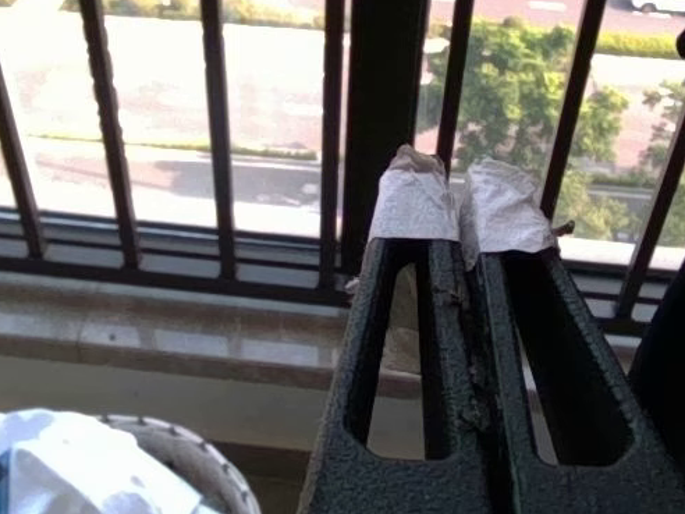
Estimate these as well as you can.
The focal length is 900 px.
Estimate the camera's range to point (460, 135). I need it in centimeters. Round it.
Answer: It's roughly 103cm from the lens.
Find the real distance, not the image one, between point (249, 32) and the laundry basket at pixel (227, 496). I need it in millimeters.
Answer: approx 491mm
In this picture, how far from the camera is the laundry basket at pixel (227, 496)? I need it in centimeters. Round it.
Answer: Estimated at 97cm.
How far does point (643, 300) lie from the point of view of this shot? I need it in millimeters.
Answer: Depth: 1136mm.
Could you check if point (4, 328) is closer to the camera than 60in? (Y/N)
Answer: Y
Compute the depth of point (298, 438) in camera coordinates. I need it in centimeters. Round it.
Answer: Estimated at 128cm.
